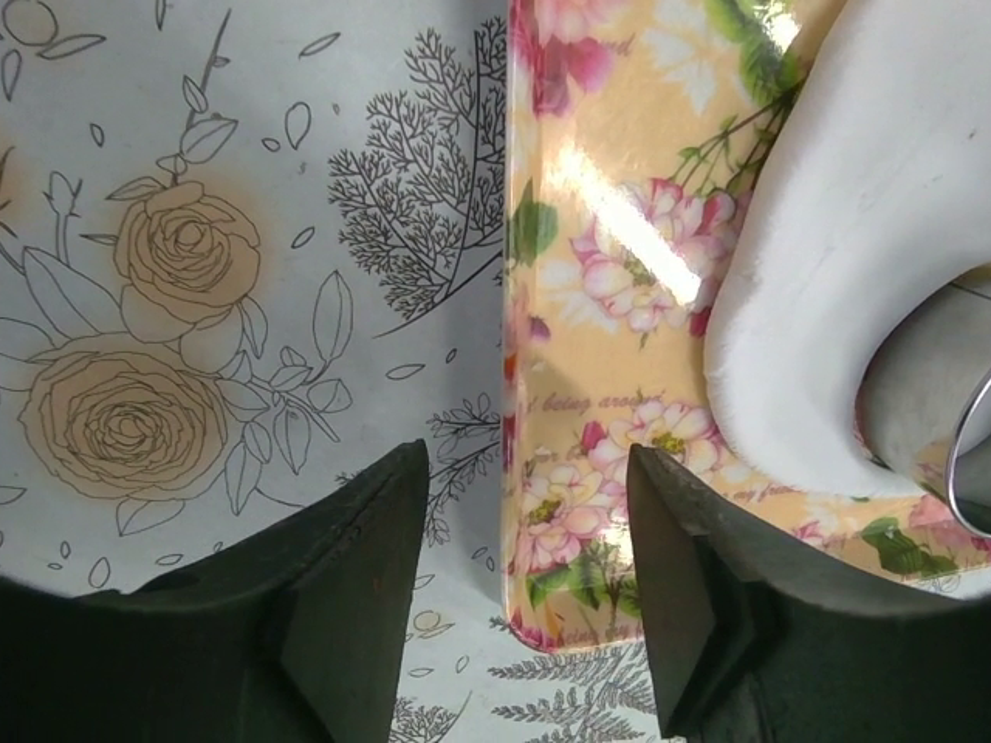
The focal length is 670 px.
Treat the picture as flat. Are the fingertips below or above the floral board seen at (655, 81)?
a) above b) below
b
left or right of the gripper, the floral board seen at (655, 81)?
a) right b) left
a
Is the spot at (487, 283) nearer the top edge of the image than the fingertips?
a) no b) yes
b
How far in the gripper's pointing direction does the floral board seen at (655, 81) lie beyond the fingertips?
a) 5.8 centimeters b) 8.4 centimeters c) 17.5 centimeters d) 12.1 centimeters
a
